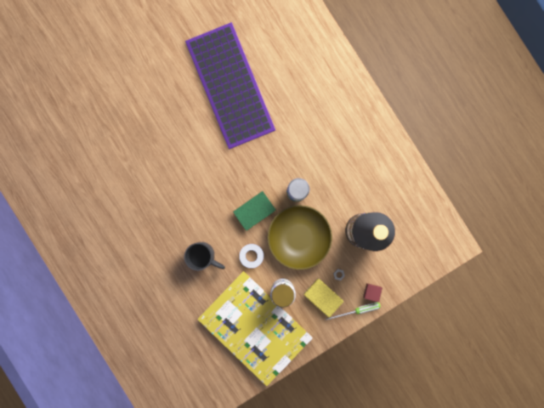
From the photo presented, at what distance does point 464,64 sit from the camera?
8.869 feet

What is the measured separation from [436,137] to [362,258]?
110.6 centimetres

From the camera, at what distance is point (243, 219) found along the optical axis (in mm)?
1727

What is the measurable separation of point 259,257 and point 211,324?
208 millimetres

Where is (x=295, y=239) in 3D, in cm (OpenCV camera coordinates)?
(6.0, 9.0, 175.1)

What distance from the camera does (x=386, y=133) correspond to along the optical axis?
1761 mm

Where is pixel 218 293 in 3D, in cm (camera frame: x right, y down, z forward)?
(-13.8, 22.9, 175.2)

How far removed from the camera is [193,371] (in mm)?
1747

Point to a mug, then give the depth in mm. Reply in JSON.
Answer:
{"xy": [201, 257], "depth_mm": 1751}

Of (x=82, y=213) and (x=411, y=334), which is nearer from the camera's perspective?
(x=82, y=213)

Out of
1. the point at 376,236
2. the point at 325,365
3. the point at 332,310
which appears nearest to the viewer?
the point at 376,236

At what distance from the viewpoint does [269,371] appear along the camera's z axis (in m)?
1.723

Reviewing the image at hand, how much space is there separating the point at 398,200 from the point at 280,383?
119.5cm

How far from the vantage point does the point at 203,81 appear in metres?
1.753

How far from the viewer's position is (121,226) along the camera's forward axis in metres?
1.758

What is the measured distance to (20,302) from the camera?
1475mm

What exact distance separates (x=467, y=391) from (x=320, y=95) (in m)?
1.496
